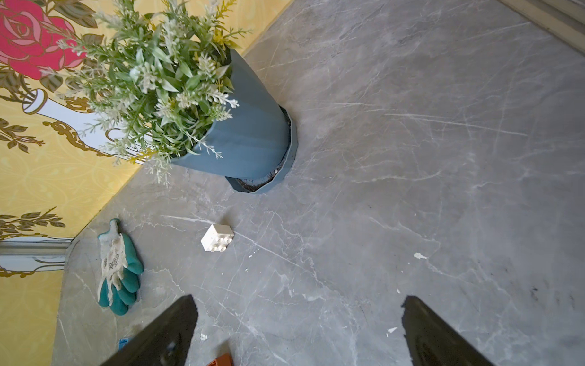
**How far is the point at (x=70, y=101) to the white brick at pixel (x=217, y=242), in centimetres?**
Roughly 41.1 cm.

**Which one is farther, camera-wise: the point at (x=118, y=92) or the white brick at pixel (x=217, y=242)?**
The white brick at pixel (x=217, y=242), it's more distant.

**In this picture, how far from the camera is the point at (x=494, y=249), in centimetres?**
Roughly 17.5 cm from the viewpoint.

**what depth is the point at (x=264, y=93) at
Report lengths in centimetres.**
Depth: 25.0 cm.

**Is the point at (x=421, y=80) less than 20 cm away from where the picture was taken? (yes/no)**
no

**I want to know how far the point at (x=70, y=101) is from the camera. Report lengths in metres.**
About 0.426 m.

